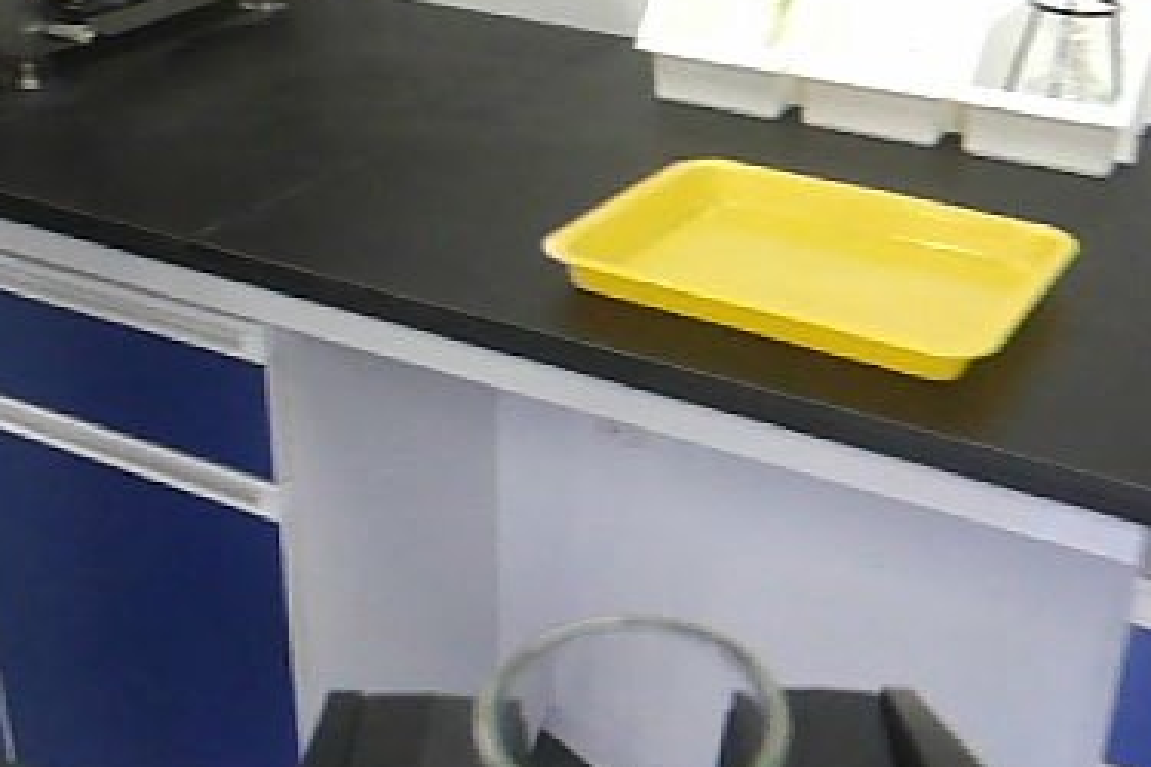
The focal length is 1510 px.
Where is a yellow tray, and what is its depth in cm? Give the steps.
Location: (903, 283)
Endpoints: (588, 215), (1026, 311)
Span in pixels = √((1026 - 588)² + (311 - 215)²) = 448 px
Real span ≈ 32.8 cm
Distance = focal length × real span / span in pixels = 1510 × 32.8 / 448 = 110.6 cm
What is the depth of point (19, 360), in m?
1.348
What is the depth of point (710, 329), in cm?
104.1
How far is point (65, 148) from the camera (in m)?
1.339
